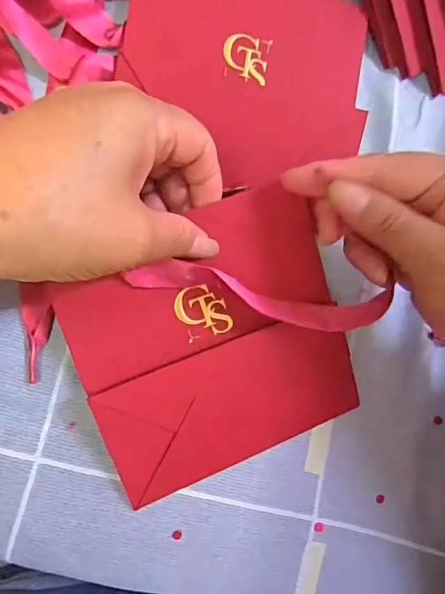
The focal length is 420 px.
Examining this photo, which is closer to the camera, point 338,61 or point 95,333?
point 95,333

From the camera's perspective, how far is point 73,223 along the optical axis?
0.453ft

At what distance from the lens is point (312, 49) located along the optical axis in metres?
0.248

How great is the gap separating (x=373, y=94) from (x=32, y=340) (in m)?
0.250

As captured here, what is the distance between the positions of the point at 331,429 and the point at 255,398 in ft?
0.178

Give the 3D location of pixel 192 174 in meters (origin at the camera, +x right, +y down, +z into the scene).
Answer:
(-0.014, -0.058, 0.198)

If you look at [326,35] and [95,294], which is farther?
[326,35]

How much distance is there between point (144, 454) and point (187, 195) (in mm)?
133

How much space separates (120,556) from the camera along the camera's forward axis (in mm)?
221

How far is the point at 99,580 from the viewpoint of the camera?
219 mm

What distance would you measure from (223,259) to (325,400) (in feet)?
0.331

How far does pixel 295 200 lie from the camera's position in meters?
0.223

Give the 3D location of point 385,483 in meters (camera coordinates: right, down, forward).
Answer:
(0.098, 0.112, 0.253)

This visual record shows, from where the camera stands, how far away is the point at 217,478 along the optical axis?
0.234 m

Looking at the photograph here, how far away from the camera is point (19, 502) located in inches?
8.40

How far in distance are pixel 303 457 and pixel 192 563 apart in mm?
83

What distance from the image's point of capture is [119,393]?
209 mm

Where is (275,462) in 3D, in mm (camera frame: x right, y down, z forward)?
(30, 95, 242)

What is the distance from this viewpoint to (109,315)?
0.209 m

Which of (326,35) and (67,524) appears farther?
(326,35)

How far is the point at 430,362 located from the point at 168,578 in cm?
19.4
